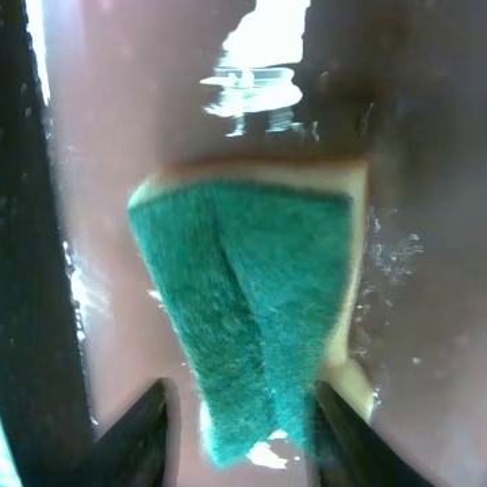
In the wrist camera frame, the gripper points at the green sponge at pixel (x=245, y=241) by going up.
The forward distance from the fingertips along the gripper's axis to the green sponge at pixel (x=245, y=241) is 2 cm.
